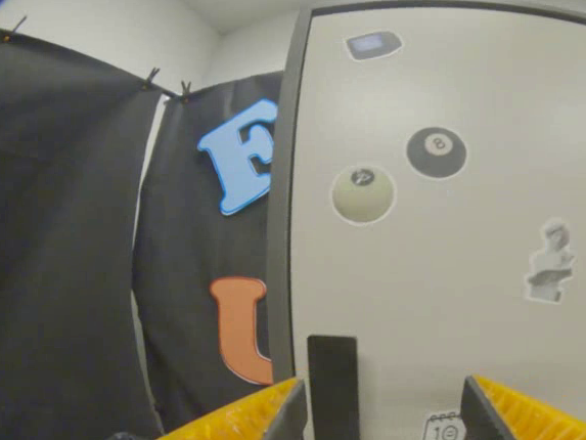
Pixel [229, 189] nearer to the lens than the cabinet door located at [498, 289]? No
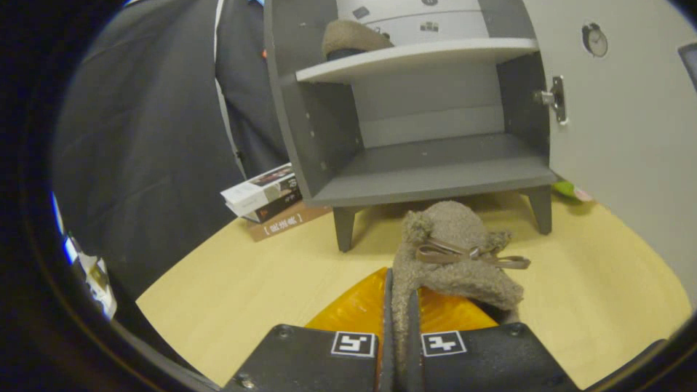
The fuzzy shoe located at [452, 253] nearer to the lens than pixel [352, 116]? Yes
